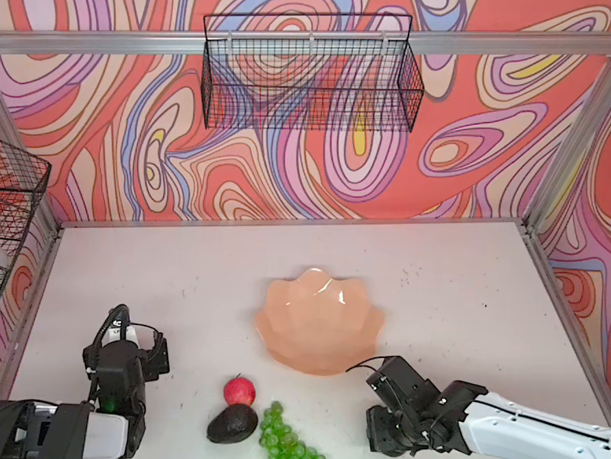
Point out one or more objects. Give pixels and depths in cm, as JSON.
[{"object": "dark avocado", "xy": [233, 423], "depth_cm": 85.4}]
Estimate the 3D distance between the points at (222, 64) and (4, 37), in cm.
39.2
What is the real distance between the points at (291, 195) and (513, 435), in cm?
80.0
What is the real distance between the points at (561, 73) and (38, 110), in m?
1.055
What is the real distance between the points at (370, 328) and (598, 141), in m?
0.617
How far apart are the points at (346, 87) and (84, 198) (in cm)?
66.5
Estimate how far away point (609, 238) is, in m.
1.006
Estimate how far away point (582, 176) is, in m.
1.099
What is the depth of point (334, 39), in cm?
90.5
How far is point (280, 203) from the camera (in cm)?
124.5
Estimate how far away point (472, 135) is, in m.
1.107
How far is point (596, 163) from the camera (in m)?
1.053
